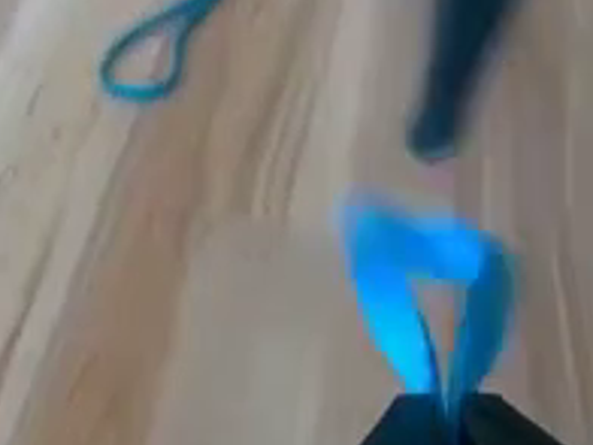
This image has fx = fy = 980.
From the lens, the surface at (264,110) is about 34.3 centimetres away.
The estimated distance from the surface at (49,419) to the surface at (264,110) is 13.1 centimetres.
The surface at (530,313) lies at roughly 28.1 centimetres from the camera.
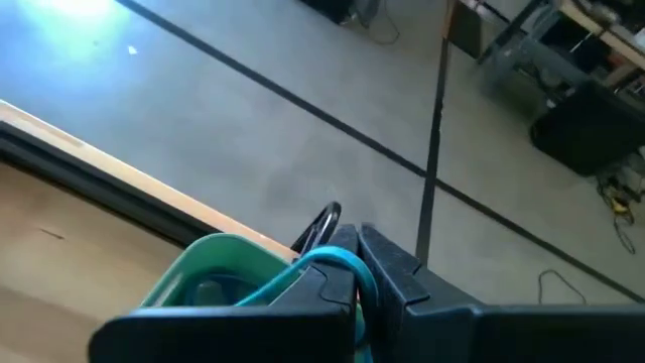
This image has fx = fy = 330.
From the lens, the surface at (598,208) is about 261.9 centimetres away.
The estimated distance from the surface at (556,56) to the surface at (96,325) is 337.6 centimetres.
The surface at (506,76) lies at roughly 315.3 centimetres from the camera.
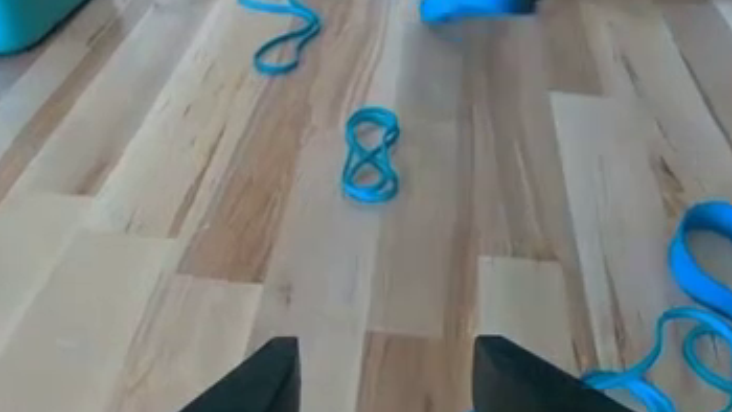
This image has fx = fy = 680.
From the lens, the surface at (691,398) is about 24.2 centimetres away.
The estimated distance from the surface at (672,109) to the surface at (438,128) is 13.6 centimetres.
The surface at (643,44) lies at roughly 45.4 centimetres from the camera.
